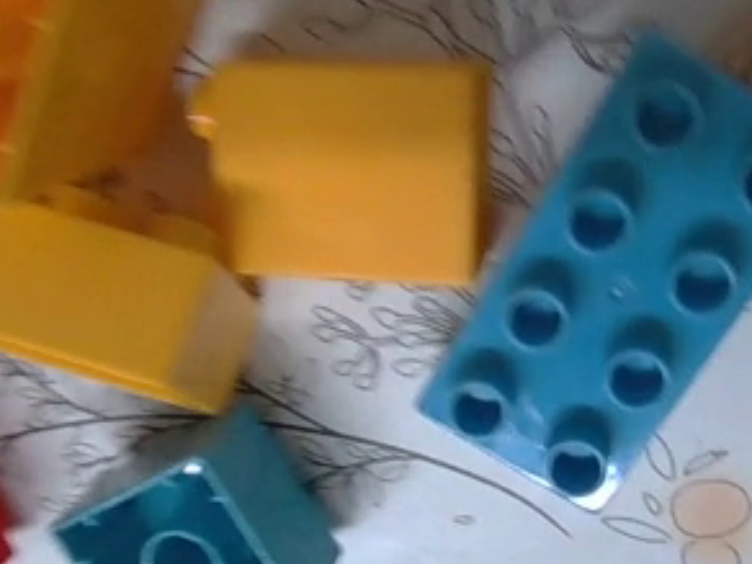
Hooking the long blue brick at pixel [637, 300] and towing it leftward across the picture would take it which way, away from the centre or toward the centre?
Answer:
Toward the centre
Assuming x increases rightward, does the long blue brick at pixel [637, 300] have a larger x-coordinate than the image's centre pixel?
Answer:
Yes
